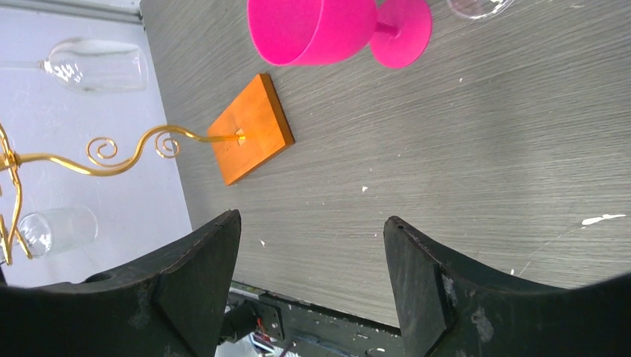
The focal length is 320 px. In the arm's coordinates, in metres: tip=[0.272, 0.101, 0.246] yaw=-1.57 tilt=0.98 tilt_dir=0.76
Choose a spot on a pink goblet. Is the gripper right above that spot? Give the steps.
Pink goblet: pixel (300, 20)
Going straight down, the gripper lands at: (485, 158)
Error right in the picture: about -0.114 m
Error up in the picture: about 0.118 m
Picture right, in the arm's axes = (cos(yaw), sin(yaw)) = (cos(-1.57), sin(-1.57)) = (0.001, -1.000)
Picture up, in the arm's axes = (-sin(yaw), cos(yaw)) = (1.000, 0.001)
Move = error right * picture right + error up * picture up = -0.114 * (0.001, -1.000) + 0.118 * (1.000, 0.001) = (0.118, 0.114) m
Target = tip + move = (0.272, 0.101) + (0.118, 0.114) = (0.390, 0.215) m
Length of the move = sqrt(0.118^2 + 0.114^2) = 0.164 m
Lined up (within 0.02 m)? 0.164 >= 0.02, so no
